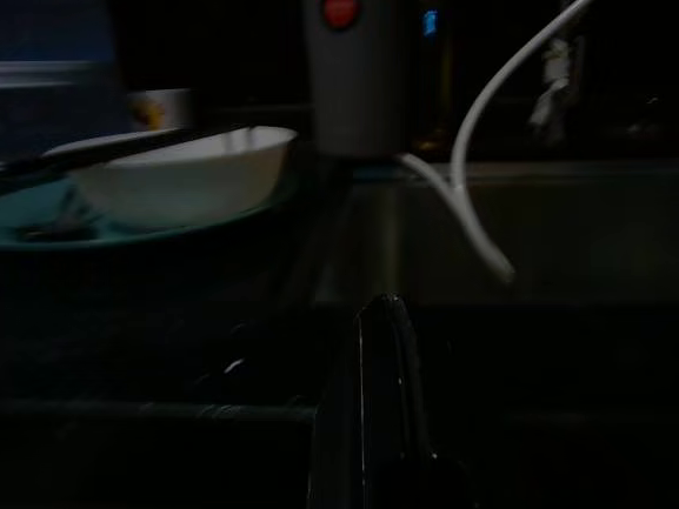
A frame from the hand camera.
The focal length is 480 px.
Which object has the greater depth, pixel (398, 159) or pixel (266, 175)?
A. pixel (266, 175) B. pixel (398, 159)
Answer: B.
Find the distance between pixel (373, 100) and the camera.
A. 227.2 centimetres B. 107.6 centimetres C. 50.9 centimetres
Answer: C.
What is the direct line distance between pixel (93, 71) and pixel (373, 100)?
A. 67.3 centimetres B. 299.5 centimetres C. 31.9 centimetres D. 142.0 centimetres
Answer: C.
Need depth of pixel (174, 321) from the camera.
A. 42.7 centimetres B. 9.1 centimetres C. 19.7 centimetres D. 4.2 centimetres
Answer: C.
